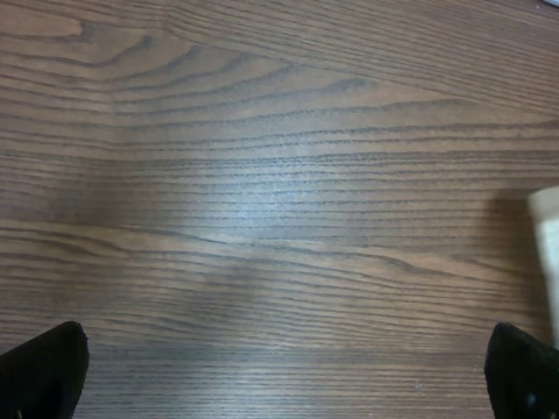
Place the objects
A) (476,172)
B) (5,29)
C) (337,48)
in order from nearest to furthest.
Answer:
(5,29) < (337,48) < (476,172)

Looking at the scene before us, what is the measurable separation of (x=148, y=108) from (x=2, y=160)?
0.09m

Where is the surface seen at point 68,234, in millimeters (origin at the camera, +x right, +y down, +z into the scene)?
(-126, 15, 225)

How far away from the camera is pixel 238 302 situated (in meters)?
0.25

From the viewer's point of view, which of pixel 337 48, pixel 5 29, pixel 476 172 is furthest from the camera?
pixel 476 172

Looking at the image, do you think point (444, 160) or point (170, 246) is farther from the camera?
point (444, 160)

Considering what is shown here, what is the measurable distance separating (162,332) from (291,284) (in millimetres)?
87

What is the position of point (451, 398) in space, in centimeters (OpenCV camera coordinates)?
(12.9, 14.2, 28.1)

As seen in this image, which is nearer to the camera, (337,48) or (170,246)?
(170,246)

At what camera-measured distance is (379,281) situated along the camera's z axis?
0.882 ft

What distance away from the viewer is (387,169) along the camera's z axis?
27.2 cm

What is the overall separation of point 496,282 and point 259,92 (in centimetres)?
23.0

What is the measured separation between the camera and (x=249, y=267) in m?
0.25

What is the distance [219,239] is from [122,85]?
11.2cm

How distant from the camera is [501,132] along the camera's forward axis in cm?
29.4

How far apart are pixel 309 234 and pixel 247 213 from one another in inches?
1.75

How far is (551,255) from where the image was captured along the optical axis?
29.2 cm

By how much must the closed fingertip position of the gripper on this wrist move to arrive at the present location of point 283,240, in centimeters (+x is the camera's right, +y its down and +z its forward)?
(0.3, -1.3, 15.9)

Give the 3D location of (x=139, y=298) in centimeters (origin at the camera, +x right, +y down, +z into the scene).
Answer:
(-8.6, 5.5, 23.3)

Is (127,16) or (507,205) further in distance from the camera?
(507,205)

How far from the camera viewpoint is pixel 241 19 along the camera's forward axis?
0.25 metres

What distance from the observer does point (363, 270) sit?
26.6 centimetres

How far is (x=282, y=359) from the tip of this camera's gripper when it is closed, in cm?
17.0

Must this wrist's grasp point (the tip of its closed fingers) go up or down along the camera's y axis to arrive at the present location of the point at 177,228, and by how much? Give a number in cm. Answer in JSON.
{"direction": "up", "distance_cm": 2.2}

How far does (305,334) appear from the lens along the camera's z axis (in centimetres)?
25.6

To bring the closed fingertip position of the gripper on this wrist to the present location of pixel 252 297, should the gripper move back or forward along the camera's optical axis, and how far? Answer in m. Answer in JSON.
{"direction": "forward", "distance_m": 0.153}

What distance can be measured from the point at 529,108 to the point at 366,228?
173mm
